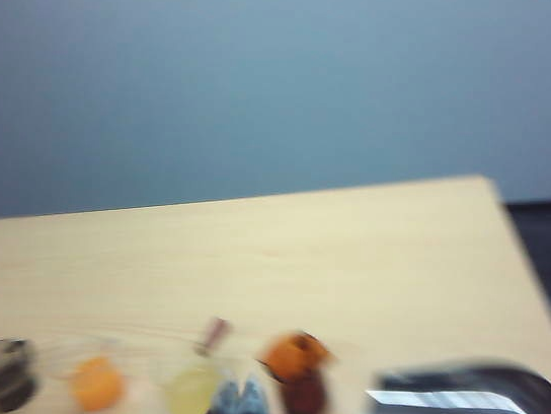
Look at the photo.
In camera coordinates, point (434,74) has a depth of 1.644 m.
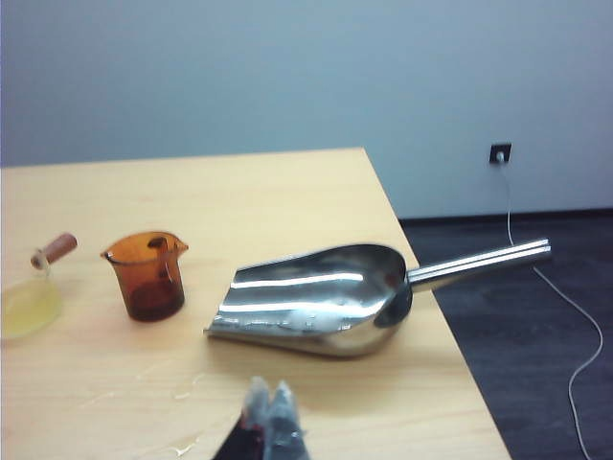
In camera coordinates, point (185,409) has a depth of 0.300 m.
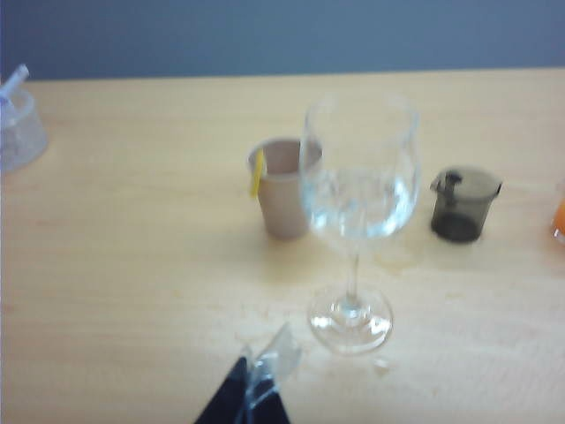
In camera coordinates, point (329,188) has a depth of 0.243 m.
